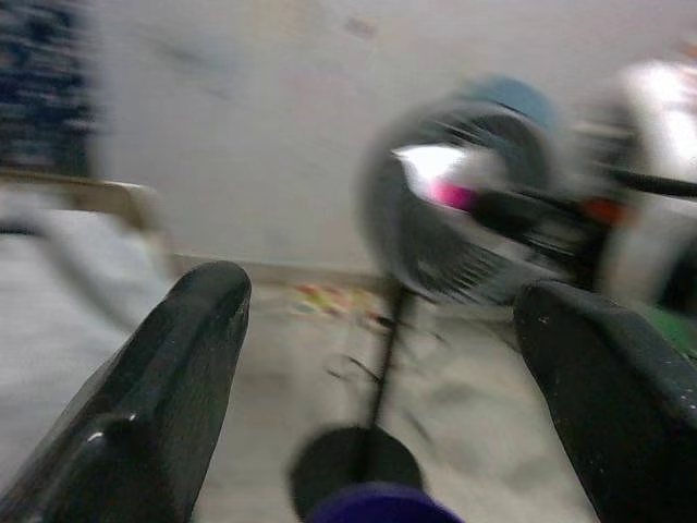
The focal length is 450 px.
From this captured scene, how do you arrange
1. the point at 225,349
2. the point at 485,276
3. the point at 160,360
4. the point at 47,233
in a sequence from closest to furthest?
the point at 160,360
the point at 225,349
the point at 47,233
the point at 485,276

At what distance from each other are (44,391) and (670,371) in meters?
0.228

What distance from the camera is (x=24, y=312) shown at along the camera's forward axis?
7.89 inches

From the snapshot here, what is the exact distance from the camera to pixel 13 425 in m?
0.182

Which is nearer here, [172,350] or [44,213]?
[172,350]

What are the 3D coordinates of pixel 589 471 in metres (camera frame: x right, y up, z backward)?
(0.040, -0.035, -0.074)

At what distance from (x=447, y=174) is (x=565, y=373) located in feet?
0.659

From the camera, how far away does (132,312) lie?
25.8 cm

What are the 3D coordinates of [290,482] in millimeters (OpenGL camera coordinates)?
(-133, -467, -929)

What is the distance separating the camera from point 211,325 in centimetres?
7.3

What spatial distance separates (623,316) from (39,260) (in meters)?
0.259

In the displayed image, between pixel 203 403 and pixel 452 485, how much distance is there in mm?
1084

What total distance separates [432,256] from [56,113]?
0.957 m

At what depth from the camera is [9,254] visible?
8.60 inches

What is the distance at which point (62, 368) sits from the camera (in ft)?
0.660

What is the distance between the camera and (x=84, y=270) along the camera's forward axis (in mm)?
237

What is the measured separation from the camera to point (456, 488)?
999 mm

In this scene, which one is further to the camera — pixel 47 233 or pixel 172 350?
pixel 47 233

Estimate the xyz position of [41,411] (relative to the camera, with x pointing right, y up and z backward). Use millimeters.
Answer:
(-136, -65, -191)

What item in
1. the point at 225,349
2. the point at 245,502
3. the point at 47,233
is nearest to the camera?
the point at 225,349

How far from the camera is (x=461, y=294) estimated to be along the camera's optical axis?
2.087ft

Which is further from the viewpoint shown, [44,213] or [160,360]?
[44,213]

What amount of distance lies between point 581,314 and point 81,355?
8.64 inches
